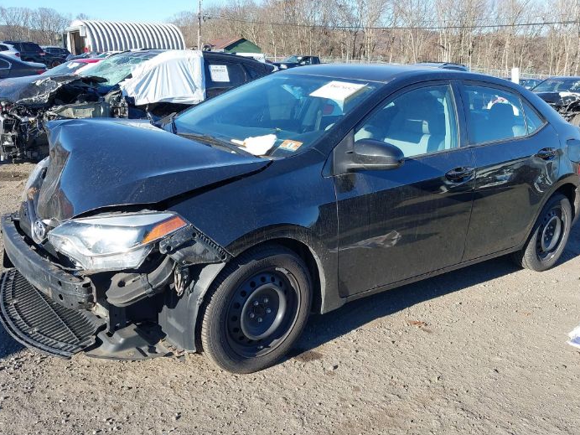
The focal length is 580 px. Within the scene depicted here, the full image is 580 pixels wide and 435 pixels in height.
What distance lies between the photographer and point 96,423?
286 cm

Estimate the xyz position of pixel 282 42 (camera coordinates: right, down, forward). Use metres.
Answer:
(-0.81, -19.77, 65.92)

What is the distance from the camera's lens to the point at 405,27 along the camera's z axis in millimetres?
49618

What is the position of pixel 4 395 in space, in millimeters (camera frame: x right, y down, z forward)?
(-1495, 931, 3035)

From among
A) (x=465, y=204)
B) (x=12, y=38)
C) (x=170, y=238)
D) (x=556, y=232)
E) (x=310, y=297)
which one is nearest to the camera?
(x=170, y=238)

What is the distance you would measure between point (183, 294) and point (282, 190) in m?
0.77

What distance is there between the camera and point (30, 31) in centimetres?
7822

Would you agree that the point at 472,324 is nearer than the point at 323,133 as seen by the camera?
No

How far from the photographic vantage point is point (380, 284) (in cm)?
381

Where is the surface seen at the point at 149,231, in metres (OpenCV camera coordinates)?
(-0.68, 0.07, 2.80)

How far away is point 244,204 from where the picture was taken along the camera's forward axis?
10.0ft

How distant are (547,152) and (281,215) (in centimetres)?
276

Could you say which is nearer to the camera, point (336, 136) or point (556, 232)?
point (336, 136)

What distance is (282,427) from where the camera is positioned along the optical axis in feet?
9.64

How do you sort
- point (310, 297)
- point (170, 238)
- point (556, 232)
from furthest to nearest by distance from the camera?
point (556, 232)
point (310, 297)
point (170, 238)

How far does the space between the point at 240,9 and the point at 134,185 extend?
230 feet

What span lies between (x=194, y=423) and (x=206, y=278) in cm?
73

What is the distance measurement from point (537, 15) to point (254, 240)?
147 ft

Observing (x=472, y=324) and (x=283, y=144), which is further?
(x=472, y=324)

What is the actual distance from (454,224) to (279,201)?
1.53m

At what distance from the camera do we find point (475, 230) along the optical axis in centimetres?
429

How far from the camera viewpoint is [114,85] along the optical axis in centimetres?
946

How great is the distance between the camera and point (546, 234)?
5222mm
